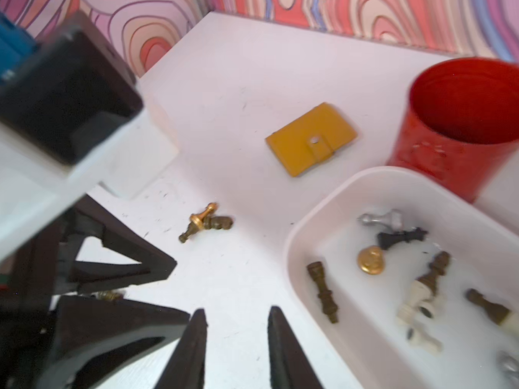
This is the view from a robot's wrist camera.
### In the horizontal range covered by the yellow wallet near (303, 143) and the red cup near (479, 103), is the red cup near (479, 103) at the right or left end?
right

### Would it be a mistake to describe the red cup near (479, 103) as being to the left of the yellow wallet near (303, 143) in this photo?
yes

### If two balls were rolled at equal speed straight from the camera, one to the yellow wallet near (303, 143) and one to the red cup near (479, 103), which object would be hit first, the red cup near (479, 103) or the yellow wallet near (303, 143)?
the red cup

